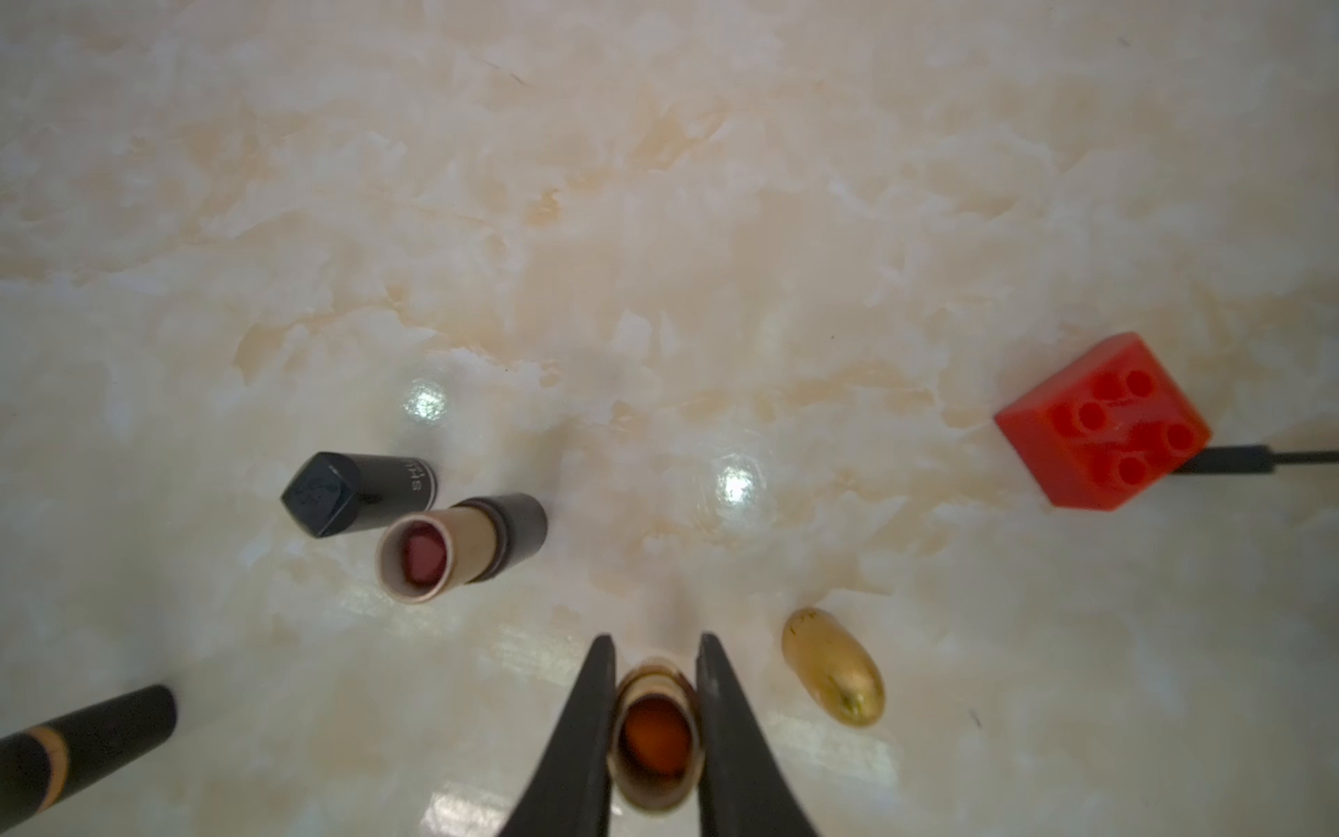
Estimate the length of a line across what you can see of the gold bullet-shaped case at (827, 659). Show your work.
Real size: about 3.6 cm
Opposite edges: (792, 612), (875, 722)
Apparent size = sqrt((875 - 792)^2 + (722 - 612)^2) = 138 px
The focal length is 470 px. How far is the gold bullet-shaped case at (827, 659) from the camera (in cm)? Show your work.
Depth = focal length * real size / apparent size = 470 * 3.6 / 138 = 12.3 cm
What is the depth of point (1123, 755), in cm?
13.6
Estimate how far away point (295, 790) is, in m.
0.145
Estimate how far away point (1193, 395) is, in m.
0.151
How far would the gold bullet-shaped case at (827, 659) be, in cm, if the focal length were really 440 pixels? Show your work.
Depth = focal length * real size / apparent size = 440 * 3.6 / 138 = 11.5 cm
